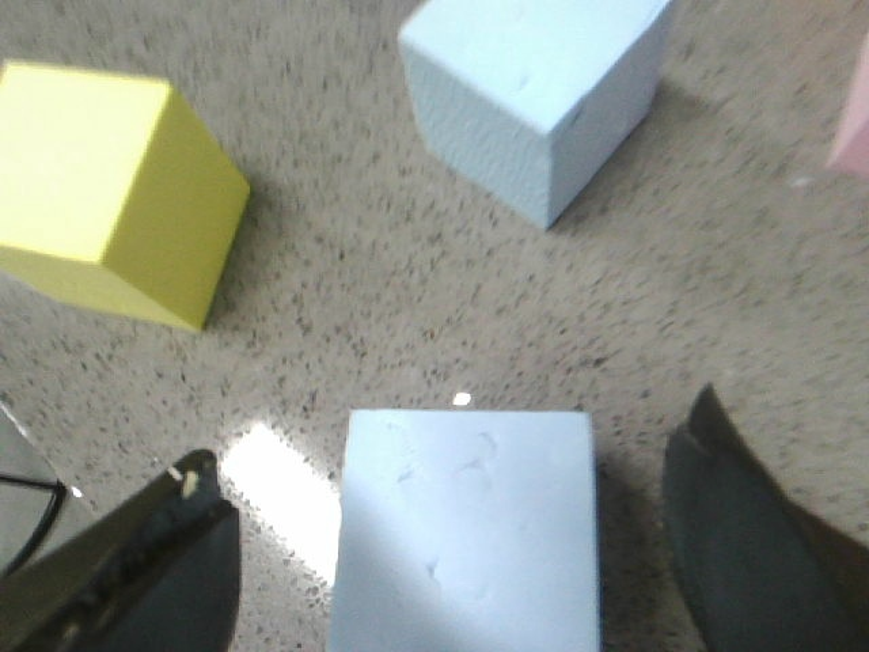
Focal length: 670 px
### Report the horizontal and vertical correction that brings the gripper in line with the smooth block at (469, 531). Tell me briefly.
The offset is 0.6 cm right and 2.8 cm down.

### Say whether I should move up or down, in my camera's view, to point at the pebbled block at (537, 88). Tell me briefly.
Direction: up.

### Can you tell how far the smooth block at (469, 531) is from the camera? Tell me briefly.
15.0 cm or so.

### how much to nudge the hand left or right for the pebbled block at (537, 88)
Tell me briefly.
Roughly 2.6 cm right.

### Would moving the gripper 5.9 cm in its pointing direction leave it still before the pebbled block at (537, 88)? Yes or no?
yes

